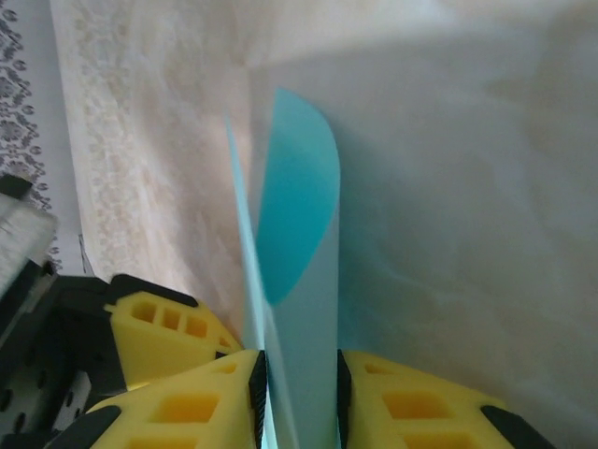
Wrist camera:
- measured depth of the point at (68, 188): 23.3 inches
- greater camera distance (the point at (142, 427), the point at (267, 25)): the point at (267, 25)
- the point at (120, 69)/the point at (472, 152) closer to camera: the point at (472, 152)
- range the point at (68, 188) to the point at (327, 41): 24.7 inches
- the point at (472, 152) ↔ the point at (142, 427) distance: 3.0 inches
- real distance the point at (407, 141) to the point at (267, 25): 2.5 inches
